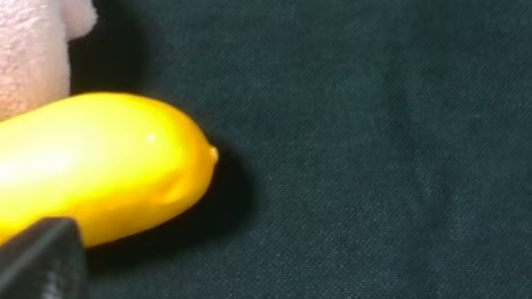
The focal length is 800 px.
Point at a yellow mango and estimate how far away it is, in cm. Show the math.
Pixel: (118, 161)
Endpoints: (70, 97), (86, 246)
Span in pixels = sqrt((86 - 70)**2 + (246 - 97)**2) = 150 px
True span ~ 6.1 cm
Distance from the camera = focal length * true span / span in pixels = 800 * 6.1 / 150 = 32.5 cm
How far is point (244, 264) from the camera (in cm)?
35.5
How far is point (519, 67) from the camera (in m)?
0.41
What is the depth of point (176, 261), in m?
0.35
